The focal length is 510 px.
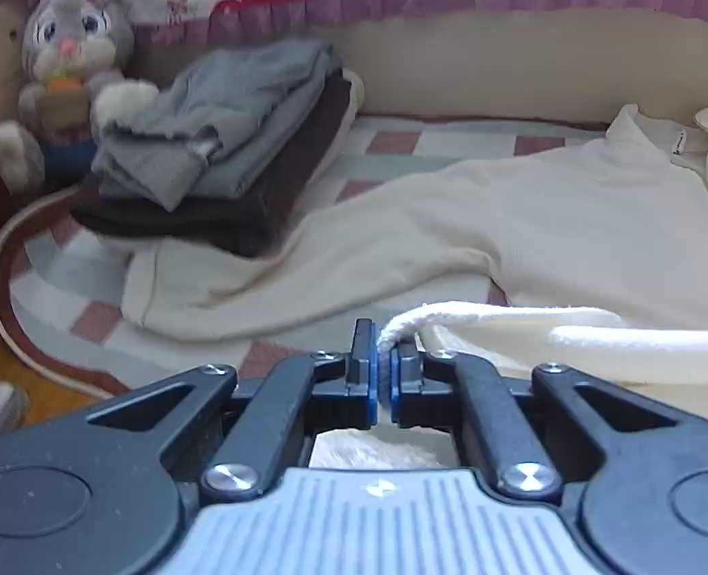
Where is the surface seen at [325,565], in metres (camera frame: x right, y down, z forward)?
(-0.003, 0.030, 0.049)

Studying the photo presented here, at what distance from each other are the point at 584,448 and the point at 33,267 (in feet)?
2.304

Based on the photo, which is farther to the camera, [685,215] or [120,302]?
[120,302]

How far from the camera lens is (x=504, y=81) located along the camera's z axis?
2.120 feet

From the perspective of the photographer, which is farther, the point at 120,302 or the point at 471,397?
the point at 120,302

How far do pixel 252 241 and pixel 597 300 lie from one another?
1.080ft

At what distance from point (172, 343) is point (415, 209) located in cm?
29.9

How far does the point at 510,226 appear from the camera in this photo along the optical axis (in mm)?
505

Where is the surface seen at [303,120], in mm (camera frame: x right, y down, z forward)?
(-61, -194, 570)

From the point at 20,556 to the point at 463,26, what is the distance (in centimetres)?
70.7

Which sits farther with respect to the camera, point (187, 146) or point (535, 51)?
point (535, 51)

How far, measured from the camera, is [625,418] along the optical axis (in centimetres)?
7.7

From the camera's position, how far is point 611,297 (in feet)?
1.350

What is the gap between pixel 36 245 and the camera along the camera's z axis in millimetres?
603

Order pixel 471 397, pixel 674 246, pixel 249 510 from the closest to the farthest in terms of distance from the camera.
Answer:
1. pixel 249 510
2. pixel 471 397
3. pixel 674 246

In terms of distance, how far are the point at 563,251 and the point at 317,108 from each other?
351 mm

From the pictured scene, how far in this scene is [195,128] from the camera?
0.453m

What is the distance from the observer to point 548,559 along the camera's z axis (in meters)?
0.046

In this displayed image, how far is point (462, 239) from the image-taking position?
511 mm

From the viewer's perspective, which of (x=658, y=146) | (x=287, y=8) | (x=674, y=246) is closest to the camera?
(x=674, y=246)

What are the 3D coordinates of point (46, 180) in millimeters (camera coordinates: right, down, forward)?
(-499, -152, 699)

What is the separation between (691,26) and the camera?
48.2 cm

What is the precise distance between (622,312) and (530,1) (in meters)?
0.412
